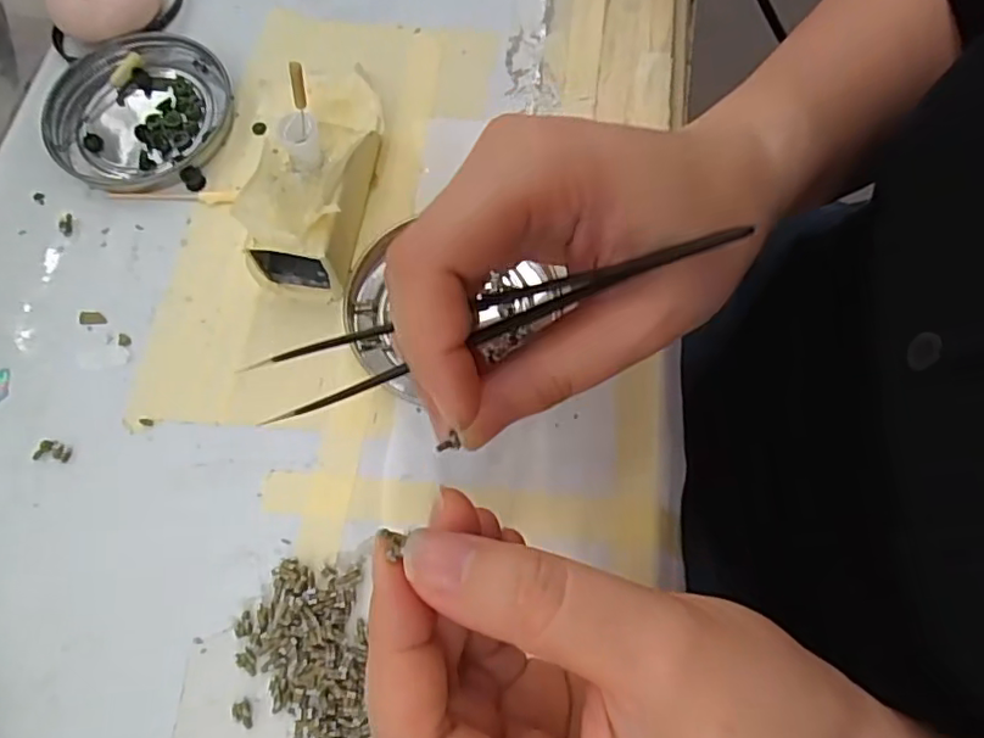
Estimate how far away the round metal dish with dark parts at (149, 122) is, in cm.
30.0
